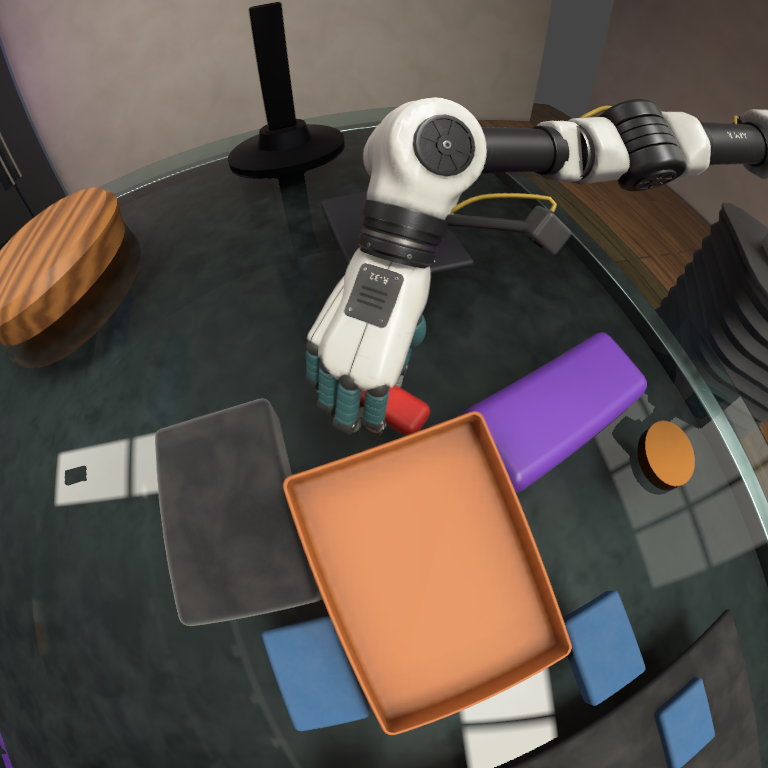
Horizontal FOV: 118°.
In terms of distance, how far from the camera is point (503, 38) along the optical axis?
2231mm

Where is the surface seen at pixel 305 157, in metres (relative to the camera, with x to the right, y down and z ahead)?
(-0.154, -0.443, 0.626)

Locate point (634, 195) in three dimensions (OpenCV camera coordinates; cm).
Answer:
(211.1, -158.8, 236.1)

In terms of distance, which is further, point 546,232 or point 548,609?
point 548,609

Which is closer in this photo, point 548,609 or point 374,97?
point 548,609

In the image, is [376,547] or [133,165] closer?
[376,547]

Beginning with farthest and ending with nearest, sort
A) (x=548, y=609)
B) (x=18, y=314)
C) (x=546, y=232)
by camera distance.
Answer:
(x=18, y=314), (x=548, y=609), (x=546, y=232)

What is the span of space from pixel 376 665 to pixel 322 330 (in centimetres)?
26.4

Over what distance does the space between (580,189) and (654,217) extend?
0.673 meters

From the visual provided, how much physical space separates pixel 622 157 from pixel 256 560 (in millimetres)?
515

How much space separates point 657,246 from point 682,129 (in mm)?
2415

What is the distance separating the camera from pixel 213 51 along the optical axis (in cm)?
178.0

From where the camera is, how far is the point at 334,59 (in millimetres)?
2169

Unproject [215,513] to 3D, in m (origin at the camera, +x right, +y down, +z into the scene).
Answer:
(-0.134, 0.103, 0.263)

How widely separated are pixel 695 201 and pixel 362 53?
331.6cm

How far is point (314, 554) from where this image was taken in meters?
0.256

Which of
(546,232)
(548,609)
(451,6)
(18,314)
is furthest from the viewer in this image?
(451,6)

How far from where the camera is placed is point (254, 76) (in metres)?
2.088

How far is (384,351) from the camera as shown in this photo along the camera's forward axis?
25.5cm

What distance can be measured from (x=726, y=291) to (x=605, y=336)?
420mm

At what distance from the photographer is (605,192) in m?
2.323

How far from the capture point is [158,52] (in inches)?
62.69

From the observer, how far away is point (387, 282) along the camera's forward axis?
0.824 feet
